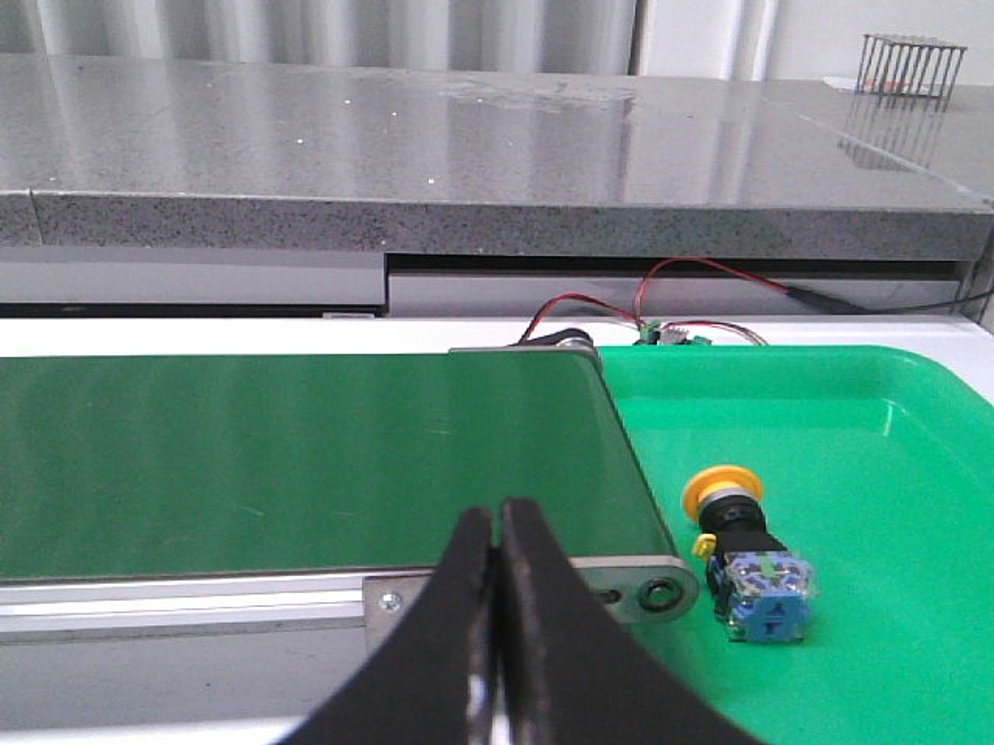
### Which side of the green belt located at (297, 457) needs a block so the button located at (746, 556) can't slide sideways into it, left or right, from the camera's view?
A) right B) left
A)

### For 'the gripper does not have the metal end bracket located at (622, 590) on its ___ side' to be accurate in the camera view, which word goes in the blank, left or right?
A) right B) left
B)

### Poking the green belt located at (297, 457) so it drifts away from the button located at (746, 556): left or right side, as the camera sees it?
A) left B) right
B)

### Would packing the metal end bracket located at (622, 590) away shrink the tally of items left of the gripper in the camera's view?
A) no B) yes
A)

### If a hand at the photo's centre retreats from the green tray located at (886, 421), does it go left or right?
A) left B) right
A)

